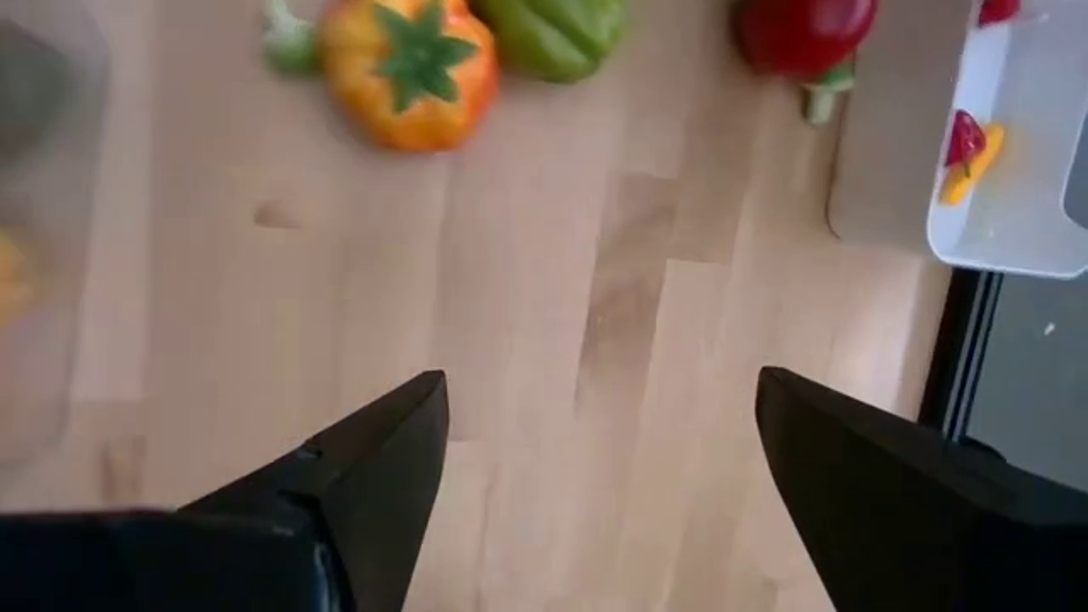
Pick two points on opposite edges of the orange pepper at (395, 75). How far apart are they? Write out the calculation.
Actual span ≈ 7.5 cm
Edges: (325, 75), (497, 75)
Span in the image = 497 − 325 = 172 px
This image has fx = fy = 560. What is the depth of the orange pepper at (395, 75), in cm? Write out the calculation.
Distance from the camera = focal length × actual span ÷ span in the image = 560 × 7.5 ÷ 172 = 24.4 cm
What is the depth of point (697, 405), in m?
0.378
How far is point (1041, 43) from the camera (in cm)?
37.3
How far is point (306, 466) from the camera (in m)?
0.070
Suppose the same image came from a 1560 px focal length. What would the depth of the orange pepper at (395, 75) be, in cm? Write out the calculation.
Distance from the camera = focal length × actual span ÷ span in the image = 1560 × 7.5 ÷ 172 = 68.0 cm
